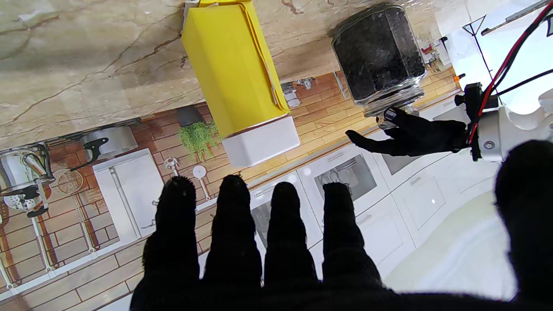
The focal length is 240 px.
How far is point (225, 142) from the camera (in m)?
0.227
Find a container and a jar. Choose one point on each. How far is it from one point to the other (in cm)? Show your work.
Container: pixel (233, 74), depth ≈ 19.8 cm
Jar: pixel (378, 56), depth ≈ 34.8 cm
Gap across the image ≈ 20.2 cm
Depth gap = 34.8 − 19.8 = 15.0 cm
Distance = √(gap across the image² + depth gap²) = √(20.2² + 15.0²) = 25.2 cm
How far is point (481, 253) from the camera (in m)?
0.931
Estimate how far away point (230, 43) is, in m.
0.197
